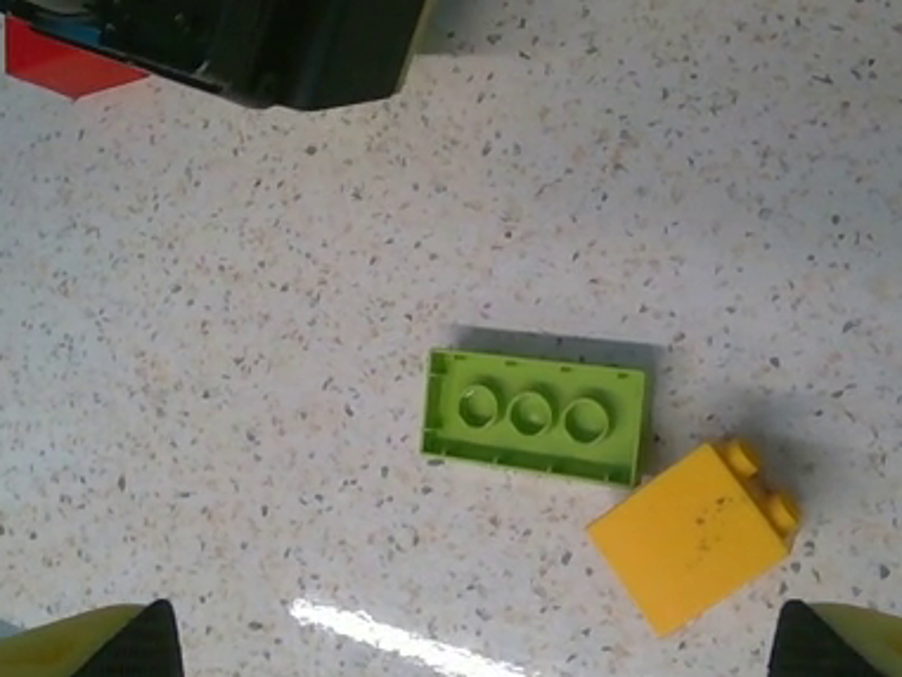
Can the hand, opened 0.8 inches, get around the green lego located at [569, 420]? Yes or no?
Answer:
No
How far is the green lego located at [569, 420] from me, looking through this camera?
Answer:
Roughly 10.1 inches
